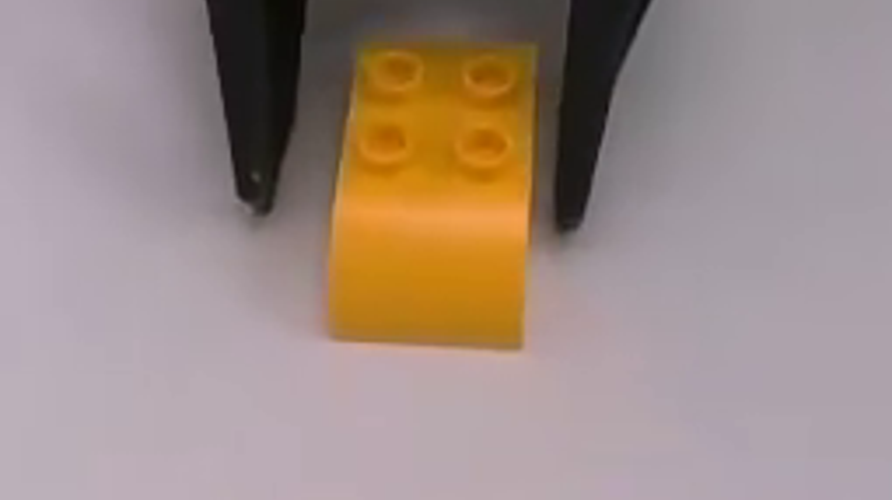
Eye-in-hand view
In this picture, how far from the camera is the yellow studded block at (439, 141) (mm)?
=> About 223 mm.
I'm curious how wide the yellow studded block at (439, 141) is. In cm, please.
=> 3.0 cm, roughly.
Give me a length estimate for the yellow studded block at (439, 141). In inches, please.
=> Estimated 2.0 in.
